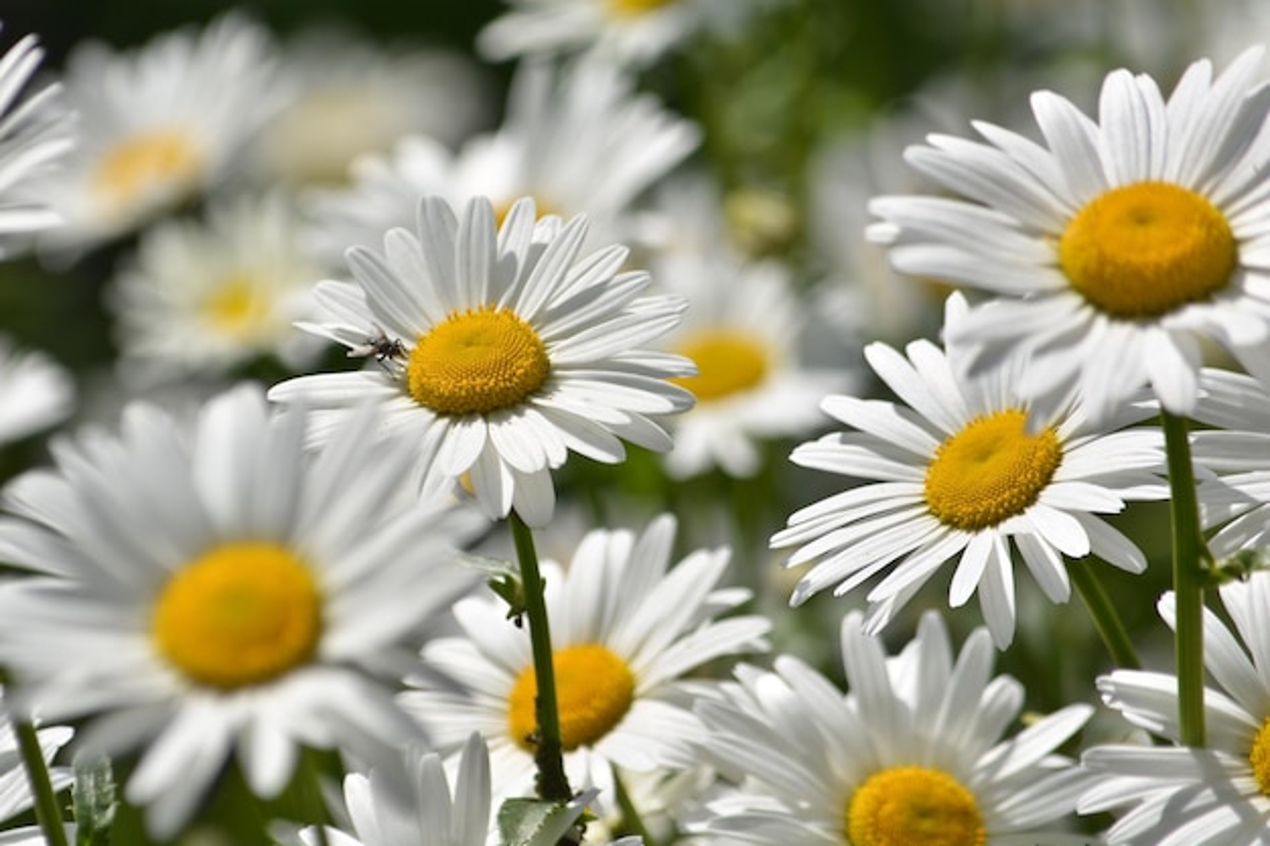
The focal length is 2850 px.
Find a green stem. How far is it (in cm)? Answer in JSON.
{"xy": [1185, 579], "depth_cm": 34.5}
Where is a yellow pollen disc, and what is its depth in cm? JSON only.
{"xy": [1147, 250], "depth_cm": 34.3}
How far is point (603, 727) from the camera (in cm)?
40.2
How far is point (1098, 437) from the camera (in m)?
0.381
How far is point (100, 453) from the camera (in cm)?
32.8
